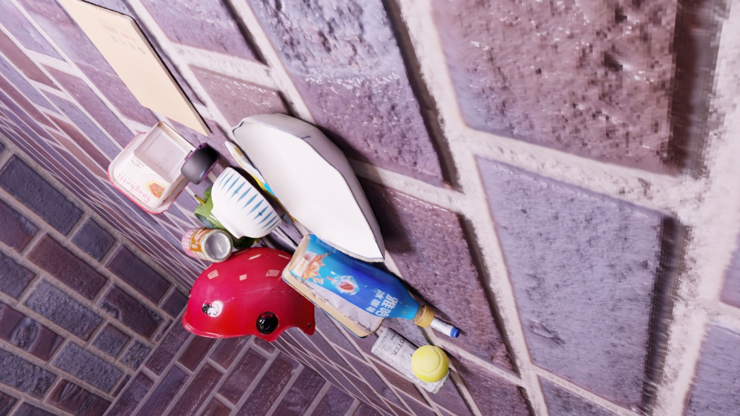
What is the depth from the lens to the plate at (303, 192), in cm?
72.7
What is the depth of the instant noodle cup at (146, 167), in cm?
99.9
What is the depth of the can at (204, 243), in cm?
112.9
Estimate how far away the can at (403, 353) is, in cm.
119.8
